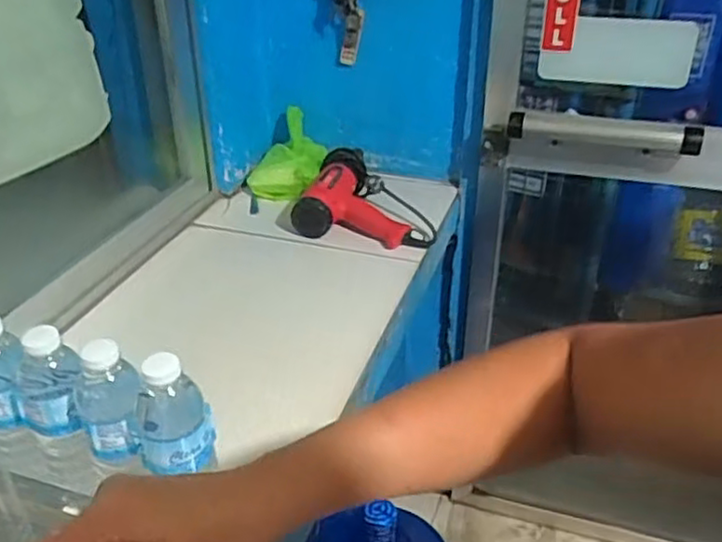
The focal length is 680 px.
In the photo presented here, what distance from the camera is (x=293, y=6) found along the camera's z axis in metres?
1.22

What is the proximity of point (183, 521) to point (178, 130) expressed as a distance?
3.158 feet

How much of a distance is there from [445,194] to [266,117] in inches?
14.90

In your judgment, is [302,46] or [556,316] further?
[556,316]

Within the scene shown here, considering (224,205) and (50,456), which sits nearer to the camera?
(50,456)

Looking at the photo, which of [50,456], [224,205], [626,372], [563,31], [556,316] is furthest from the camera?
[556,316]

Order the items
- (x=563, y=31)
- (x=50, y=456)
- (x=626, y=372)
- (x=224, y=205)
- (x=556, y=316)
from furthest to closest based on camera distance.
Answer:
(x=556, y=316)
(x=224, y=205)
(x=563, y=31)
(x=50, y=456)
(x=626, y=372)

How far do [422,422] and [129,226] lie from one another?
82.8 centimetres

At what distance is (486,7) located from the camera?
1.13m

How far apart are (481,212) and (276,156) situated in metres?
0.40

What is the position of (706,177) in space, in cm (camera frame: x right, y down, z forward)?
(55.5, -15.0, 110.5)

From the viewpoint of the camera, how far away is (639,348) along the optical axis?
371mm

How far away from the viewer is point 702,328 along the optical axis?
35.1cm

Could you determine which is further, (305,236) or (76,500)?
(305,236)

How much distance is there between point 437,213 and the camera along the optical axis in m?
1.29

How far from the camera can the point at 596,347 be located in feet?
1.31

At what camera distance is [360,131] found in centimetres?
134.4

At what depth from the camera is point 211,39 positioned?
1165 mm

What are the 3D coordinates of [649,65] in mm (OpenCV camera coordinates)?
(451, -321, 1076)

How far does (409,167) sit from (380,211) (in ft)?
0.76

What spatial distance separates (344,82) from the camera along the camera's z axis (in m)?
1.29

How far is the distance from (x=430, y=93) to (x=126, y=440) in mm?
887

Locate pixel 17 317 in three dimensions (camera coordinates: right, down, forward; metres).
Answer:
(-0.467, 0.063, 0.908)
